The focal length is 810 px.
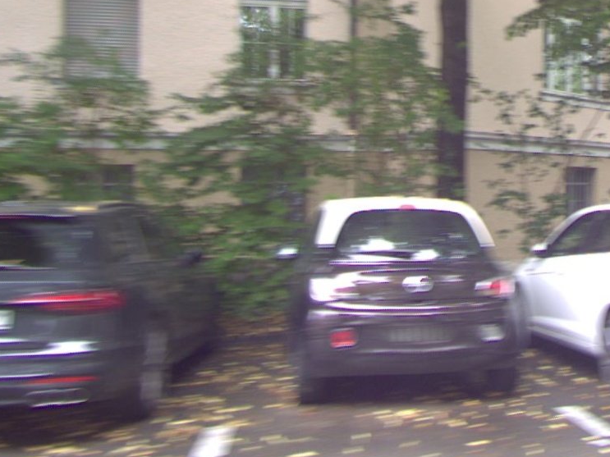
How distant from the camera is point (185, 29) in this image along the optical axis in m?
15.7

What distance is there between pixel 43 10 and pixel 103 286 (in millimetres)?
11784

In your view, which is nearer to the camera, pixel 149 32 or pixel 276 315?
pixel 276 315

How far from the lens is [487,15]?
14674 mm

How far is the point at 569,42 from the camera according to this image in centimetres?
981

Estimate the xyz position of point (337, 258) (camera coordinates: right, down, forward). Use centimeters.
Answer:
(24, 20, 571)

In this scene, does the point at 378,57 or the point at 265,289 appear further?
the point at 265,289

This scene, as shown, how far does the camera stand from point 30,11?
1560cm

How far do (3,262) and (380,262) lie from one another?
222cm

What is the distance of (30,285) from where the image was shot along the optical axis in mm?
5048

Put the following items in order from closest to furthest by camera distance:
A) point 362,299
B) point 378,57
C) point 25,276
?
1. point 25,276
2. point 362,299
3. point 378,57

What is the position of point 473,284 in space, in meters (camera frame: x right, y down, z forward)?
(1.22, 0.40, 5.78)

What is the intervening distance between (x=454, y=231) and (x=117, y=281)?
7.41ft

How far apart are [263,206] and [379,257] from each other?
4409 millimetres

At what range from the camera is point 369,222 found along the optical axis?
577cm

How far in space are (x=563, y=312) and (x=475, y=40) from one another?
8702mm

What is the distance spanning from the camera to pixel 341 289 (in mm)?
5749

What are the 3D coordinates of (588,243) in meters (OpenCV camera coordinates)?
(2.28, 0.13, 6.27)

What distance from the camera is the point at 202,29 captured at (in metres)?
15.7

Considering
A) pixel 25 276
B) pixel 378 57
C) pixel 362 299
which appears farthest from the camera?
pixel 378 57

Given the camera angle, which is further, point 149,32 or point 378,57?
point 149,32

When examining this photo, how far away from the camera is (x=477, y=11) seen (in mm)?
14482

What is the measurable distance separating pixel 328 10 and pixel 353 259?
10.8 meters
